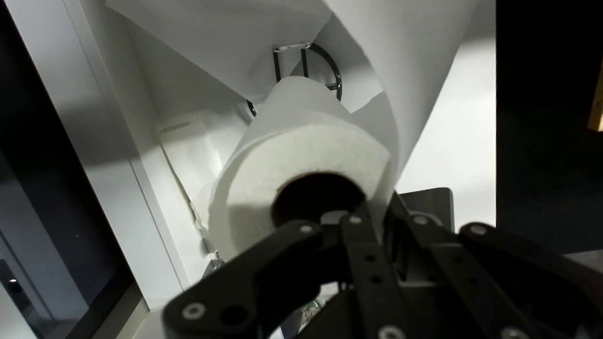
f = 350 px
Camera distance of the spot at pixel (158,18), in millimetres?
545 mm
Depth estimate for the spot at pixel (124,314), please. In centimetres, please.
62.6 cm
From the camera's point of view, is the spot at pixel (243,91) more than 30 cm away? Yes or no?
yes
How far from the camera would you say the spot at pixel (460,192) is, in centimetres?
67.2 cm
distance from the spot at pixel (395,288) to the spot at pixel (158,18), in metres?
0.589 m
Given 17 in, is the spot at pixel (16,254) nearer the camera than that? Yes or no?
no
